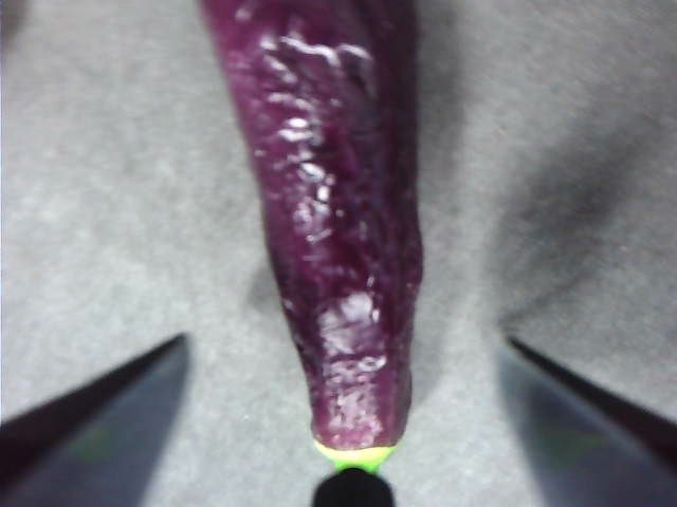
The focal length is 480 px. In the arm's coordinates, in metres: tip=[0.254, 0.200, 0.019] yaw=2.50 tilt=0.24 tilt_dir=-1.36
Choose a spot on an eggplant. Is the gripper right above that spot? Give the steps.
Eggplant: at (332, 211)
Spot straight below the gripper: (346, 343)
Error right in the image ≈ 0.001 m
Error up in the image ≈ 0.041 m
Image right, in the arm's axes = (cos(yaw), sin(yaw)) = (cos(2.50), sin(2.50)) = (-0.801, 0.598)
Image up, in the arm's axes = (-sin(yaw), cos(yaw)) = (-0.598, -0.801)
Move = error right × image right + error up × image up = 0.001 × (-0.801, 0.598) + 0.041 × (-0.598, -0.801) = (-0.025, -0.032) m
New position = tip + move = (0.254, 0.200) + (-0.025, -0.032) = (0.229, 0.168) m
Length of the move = √((-0.025)² + (-0.032)²) = 0.041 m
Lined up (within 0.02 m)? 0.041 ≥ 0.02, so no
